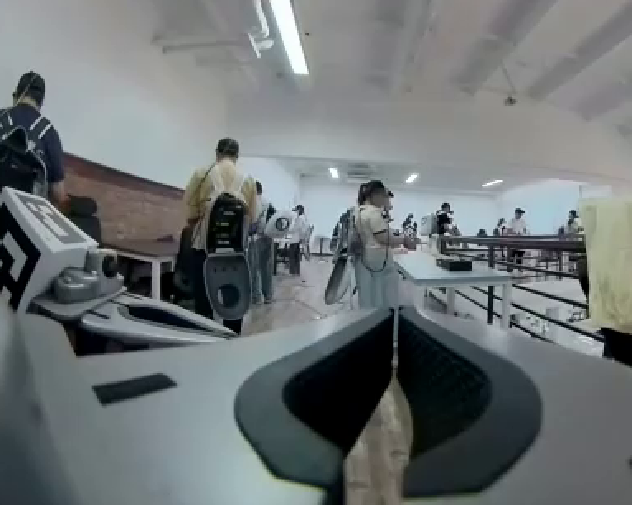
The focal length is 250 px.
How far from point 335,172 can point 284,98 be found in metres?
1.727

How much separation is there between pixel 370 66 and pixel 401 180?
2.282m

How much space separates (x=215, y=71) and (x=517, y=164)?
5262mm

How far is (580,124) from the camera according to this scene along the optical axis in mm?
2542

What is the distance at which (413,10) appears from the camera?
67.62 inches

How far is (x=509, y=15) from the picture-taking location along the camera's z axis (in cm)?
140.4

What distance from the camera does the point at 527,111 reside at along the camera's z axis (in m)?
2.828

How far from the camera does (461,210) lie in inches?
171.30

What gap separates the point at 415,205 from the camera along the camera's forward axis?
4.627 meters

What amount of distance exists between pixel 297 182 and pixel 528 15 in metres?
4.878

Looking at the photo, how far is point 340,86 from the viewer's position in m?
3.556

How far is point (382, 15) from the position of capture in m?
1.953

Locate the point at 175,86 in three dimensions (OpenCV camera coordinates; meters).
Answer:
(-1.991, -1.975, 2.827)

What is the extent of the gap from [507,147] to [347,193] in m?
3.243

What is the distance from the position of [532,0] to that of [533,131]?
2.531 metres

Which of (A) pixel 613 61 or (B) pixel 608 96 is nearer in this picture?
(A) pixel 613 61

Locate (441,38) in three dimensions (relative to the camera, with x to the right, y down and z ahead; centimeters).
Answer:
(140.9, -264.8, 209.4)

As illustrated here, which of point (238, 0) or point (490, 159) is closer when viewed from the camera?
point (238, 0)

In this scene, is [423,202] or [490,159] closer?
[490,159]

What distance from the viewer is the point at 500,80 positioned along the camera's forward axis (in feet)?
8.135

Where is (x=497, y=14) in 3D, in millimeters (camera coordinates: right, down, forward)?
(1863, -2640, 1449)
